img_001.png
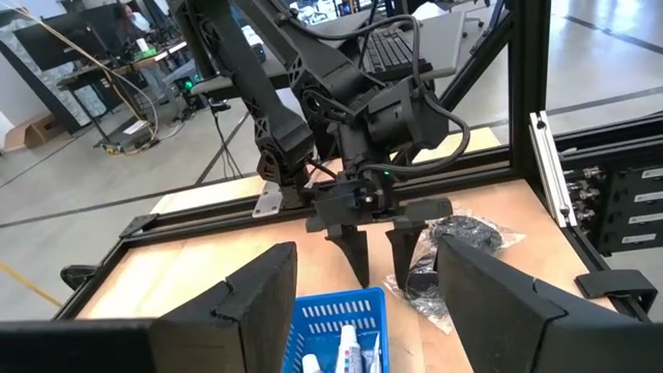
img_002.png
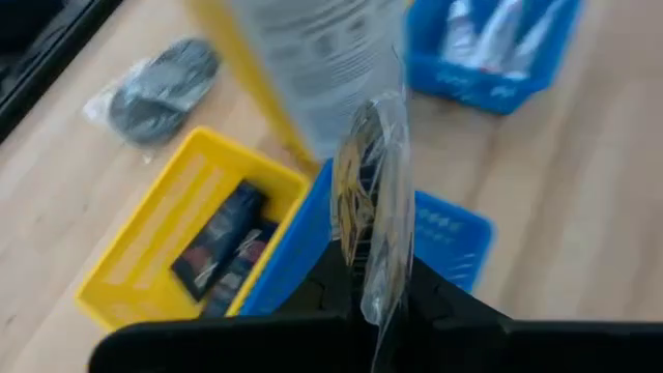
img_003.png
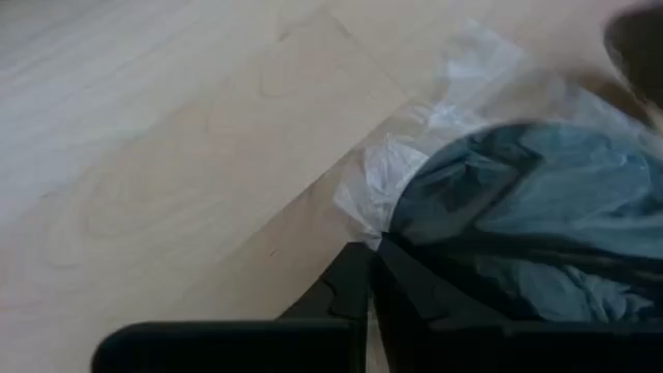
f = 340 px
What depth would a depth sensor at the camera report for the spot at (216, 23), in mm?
The camera's distance to the spot at (216, 23) comes out to 118 mm.

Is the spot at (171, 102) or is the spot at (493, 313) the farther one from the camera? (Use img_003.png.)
In terms of distance to the camera, between the spot at (171, 102) and the spot at (493, 313) the larger belongs to the spot at (171, 102).

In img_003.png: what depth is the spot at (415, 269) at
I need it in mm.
The camera is separated from the spot at (415, 269) by 80 mm.

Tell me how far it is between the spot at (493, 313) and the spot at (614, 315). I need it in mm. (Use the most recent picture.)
The estimated distance from the spot at (614, 315) to the spot at (493, 313) is 75 mm.

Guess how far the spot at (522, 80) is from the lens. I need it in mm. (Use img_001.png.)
The estimated depth of the spot at (522, 80) from the camera is 414 mm.

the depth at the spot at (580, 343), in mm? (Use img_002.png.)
The depth of the spot at (580, 343) is 35 mm.

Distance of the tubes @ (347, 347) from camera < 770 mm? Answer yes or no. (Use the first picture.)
yes

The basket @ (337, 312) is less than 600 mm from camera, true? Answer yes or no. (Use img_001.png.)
yes

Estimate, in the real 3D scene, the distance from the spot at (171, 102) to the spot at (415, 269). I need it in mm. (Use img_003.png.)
The distance of the spot at (171, 102) from the spot at (415, 269) is about 93 mm.

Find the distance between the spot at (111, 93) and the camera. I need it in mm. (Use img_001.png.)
The spot at (111, 93) is at a depth of 4550 mm.

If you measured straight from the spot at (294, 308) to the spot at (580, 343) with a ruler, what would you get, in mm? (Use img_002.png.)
The vector from the spot at (294, 308) to the spot at (580, 343) has a length of 44 mm.

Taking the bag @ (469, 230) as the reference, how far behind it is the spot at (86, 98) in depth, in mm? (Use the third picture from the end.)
The spot at (86, 98) sits deeper in the scene than the bag @ (469, 230), by 3965 mm.

